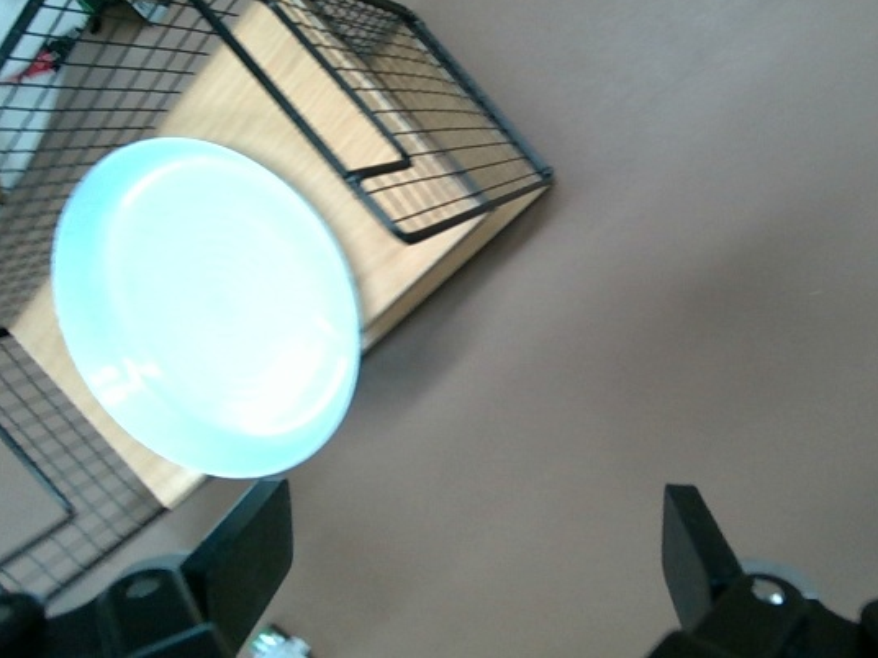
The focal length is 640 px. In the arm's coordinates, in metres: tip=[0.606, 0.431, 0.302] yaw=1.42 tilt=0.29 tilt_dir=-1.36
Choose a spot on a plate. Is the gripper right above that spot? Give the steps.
Plate: pixel (207, 305)
Going straight down, the gripper lands at: (620, 260)
Gap right in the image ≈ -0.210 m
Gap up in the image ≈ 0.000 m
Image right, in the arm's axes = (cos(yaw), sin(yaw)) = (cos(1.42), sin(1.42)) = (0.150, 0.989)
Image up, in the arm's axes = (-sin(yaw), cos(yaw)) = (-0.989, 0.150)
Move = gap right · image right + gap up · image up = -0.210 · (0.150, 0.989) + 0.000 · (-0.989, 0.150) = (-0.032, -0.208) m
Target = tip + move = (0.606, 0.431) + (-0.032, -0.208) = (0.574, 0.223) m
Length of the move = √((-0.032)² + (-0.208)²) = 0.210 m
Lined up (within 0.02 m)? 0.210 ≥ 0.02, so no
